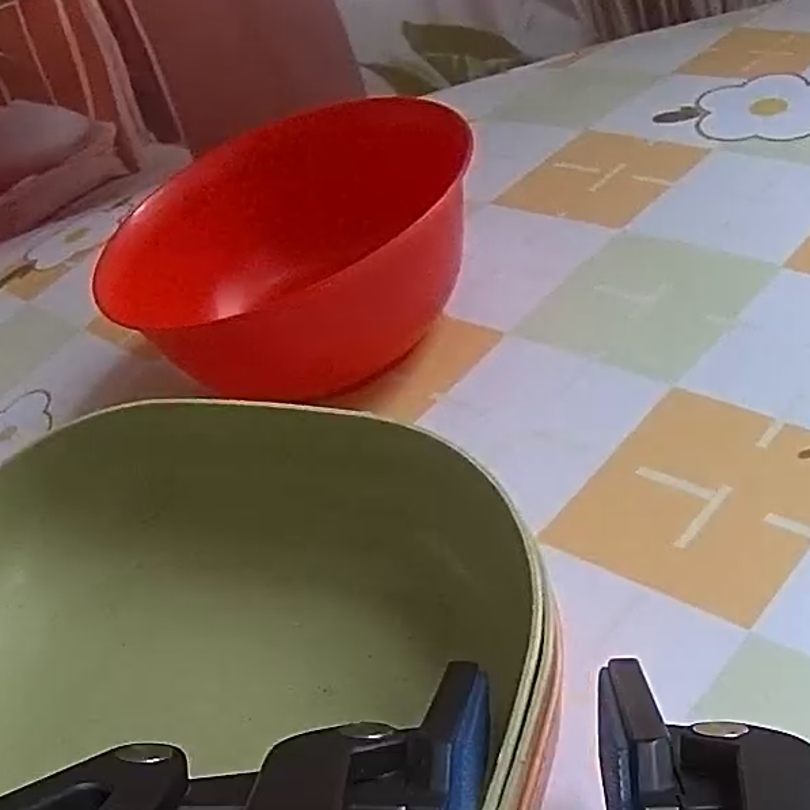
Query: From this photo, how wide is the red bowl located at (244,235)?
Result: 10.4 cm.
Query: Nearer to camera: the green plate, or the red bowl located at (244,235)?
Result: The green plate.
